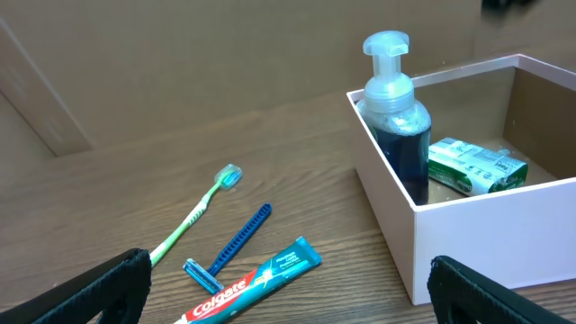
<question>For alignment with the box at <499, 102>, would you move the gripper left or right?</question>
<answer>To reach the box at <499, 102>, the hand has to go right.</answer>
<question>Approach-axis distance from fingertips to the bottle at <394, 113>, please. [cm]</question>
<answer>The remaining forward travel before the fingers are even with the bottle at <394, 113> is 16.9 cm.</answer>
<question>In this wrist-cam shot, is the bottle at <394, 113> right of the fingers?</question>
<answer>yes</answer>
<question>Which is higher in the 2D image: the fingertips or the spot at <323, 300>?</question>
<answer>In the 2D image, the fingertips appear higher than the spot at <323, 300>.</answer>
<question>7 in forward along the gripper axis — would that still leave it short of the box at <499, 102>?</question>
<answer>yes</answer>
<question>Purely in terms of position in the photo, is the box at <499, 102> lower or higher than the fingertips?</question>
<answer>The box at <499, 102> is higher in the photo.</answer>
